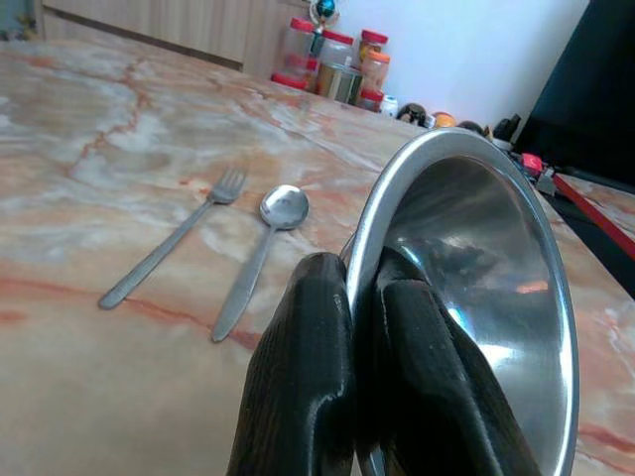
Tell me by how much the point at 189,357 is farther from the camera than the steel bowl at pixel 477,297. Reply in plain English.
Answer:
by 3.7 centimetres
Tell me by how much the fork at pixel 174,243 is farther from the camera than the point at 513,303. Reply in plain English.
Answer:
by 11.6 centimetres
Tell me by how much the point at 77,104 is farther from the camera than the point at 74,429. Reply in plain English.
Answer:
by 30.2 centimetres
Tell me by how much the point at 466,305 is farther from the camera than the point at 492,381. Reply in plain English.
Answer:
by 9.9 centimetres
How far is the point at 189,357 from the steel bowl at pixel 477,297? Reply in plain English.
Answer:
~13.8 centimetres
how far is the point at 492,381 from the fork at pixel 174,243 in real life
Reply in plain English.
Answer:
It's about 24.9 centimetres.
